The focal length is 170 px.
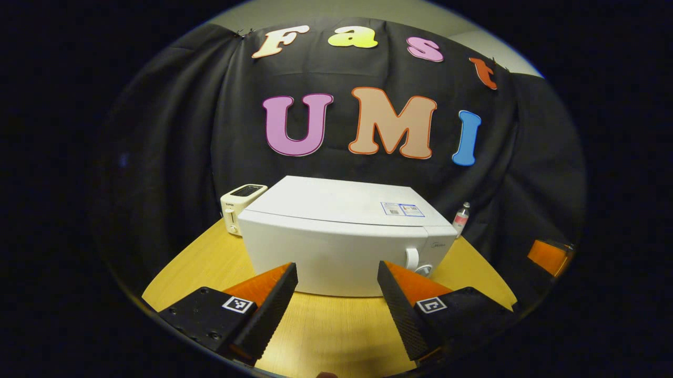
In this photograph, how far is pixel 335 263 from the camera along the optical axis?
0.269 m

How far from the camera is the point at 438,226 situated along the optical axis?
10.19 inches

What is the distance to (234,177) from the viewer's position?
0.720 meters

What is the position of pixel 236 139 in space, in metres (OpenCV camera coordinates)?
(-0.484, -0.287, 0.665)

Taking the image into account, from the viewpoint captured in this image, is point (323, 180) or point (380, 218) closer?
point (380, 218)

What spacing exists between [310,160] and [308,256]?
49.7 cm

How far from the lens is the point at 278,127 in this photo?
2.093ft

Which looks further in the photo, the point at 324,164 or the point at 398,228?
the point at 324,164

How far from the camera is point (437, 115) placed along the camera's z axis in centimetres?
53.9

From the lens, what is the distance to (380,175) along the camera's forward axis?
0.664 metres

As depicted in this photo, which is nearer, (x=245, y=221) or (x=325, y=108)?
(x=245, y=221)

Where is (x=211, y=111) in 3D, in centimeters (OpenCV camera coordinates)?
(-63.9, -46.7, 57.2)

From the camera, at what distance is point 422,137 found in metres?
0.585

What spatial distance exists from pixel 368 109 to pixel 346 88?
141 millimetres

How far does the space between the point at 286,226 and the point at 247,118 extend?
0.688 meters

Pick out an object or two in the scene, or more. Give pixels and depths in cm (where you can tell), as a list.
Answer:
- cream toaster (239, 208)
- white microwave (336, 236): 24.6 cm

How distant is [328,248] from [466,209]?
1.996 feet

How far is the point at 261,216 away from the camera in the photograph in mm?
252
